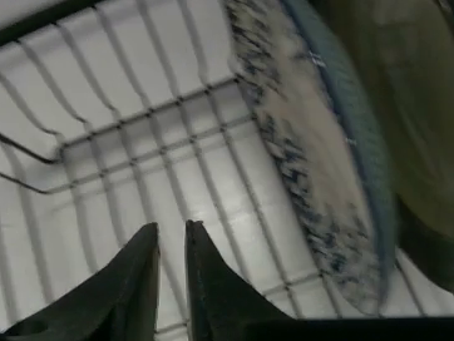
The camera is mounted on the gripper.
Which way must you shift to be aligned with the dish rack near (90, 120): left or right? left
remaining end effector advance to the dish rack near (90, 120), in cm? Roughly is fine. 24
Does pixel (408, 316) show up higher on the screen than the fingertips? no
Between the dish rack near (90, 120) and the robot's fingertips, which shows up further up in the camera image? the dish rack near (90, 120)
